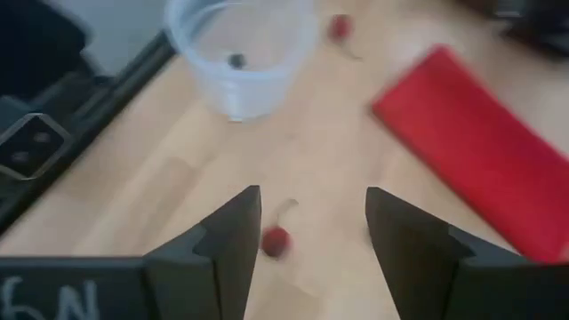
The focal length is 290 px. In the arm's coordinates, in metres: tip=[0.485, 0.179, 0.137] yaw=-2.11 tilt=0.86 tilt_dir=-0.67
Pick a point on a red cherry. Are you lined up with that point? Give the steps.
Red cherry: at (276, 243)
Spot straight below the gripper: (271, 266)
Error right in the picture ≈ 0.002 m
Error up in the picture ≈ 0.015 m
Picture right, in the arm's axes = (cos(yaw), sin(yaw)) = (cos(-2.11), sin(-2.11)) = (-0.513, -0.858)
Picture up, in the arm's axes = (-sin(yaw), cos(yaw)) = (0.858, -0.513)
Move = error right × picture right + error up × picture up = 0.002 × (-0.513, -0.858) + 0.015 × (0.858, -0.513) = (0.012, -0.009) m
Goal = tip + move = (0.485, 0.179) + (0.012, -0.009) = (0.497, 0.170) m
Length of the move = √(0.012² + (-0.009)²) = 0.015 m
Lined up (within 0.02 m)? 0.015 < 0.02, so yes
